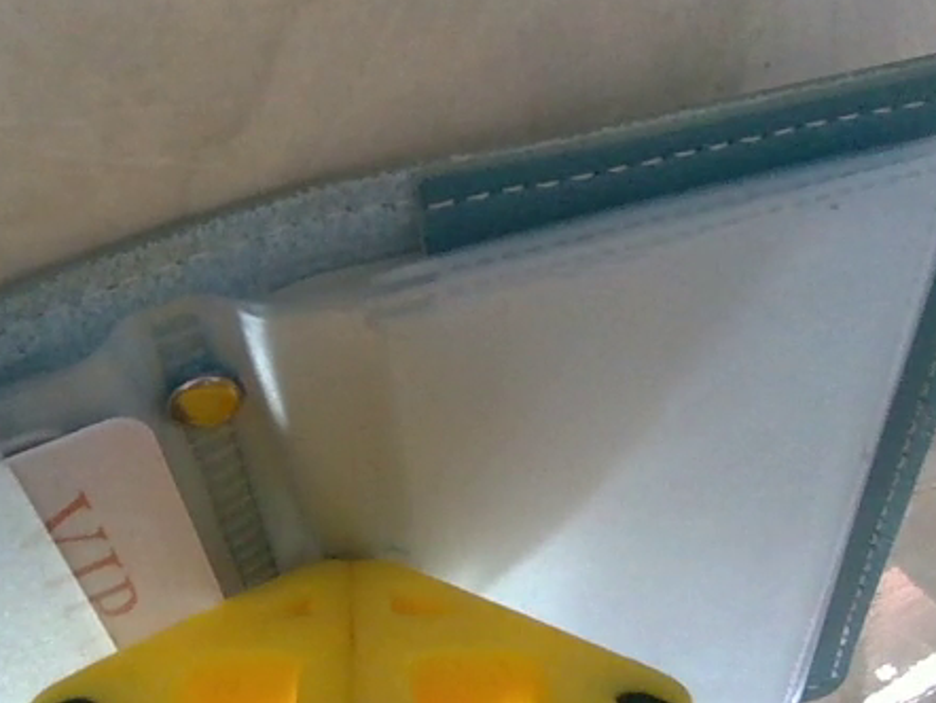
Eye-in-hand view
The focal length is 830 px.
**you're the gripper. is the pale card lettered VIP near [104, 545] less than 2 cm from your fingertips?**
Nope

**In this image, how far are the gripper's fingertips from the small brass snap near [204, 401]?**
3.7 cm

